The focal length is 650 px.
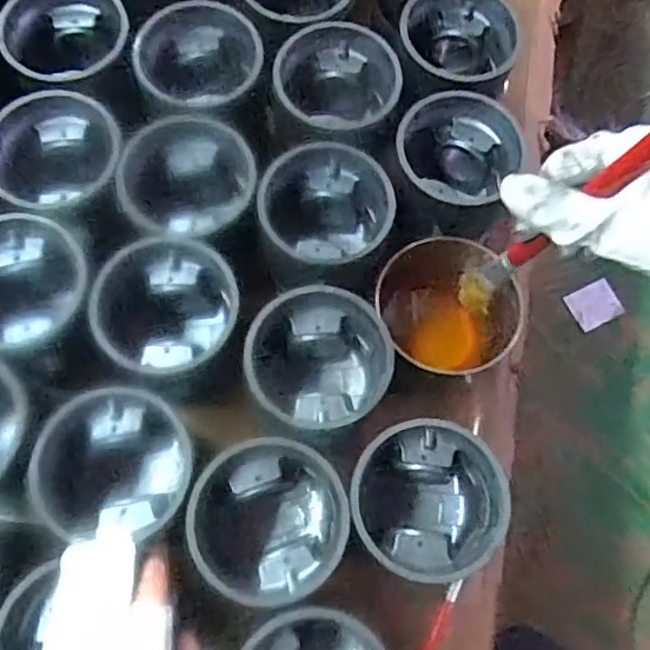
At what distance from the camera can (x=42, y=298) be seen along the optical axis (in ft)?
1.526

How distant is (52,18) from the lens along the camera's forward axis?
49.8cm

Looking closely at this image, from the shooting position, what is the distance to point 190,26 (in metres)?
0.498

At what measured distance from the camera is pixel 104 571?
1.134ft

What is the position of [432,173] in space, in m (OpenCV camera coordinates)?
(0.087, -0.122, 0.529)

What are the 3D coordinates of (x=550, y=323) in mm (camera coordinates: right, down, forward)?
(492, -4, 1428)

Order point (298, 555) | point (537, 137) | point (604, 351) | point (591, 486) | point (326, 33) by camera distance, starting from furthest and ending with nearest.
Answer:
point (604, 351) > point (591, 486) > point (537, 137) > point (326, 33) > point (298, 555)

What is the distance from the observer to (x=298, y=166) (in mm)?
463

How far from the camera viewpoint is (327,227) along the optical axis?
517 mm

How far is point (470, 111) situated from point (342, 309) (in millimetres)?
180

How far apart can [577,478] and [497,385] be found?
956mm

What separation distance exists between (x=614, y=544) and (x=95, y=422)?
3.964ft

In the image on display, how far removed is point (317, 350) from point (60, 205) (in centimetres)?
20.3

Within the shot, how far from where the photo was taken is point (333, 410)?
1.342 ft

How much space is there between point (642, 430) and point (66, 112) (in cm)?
133.0

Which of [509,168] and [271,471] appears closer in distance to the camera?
[271,471]

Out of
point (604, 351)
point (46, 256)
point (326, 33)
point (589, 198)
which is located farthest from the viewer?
point (604, 351)

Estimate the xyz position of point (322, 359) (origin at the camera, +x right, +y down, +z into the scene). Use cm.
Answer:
(-0.2, 2.5, 47.0)

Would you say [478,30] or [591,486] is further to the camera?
[591,486]

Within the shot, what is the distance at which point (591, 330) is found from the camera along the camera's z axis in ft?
4.854

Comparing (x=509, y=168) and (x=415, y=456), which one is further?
(x=509, y=168)

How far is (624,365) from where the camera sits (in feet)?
4.749

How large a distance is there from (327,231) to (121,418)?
21.4cm
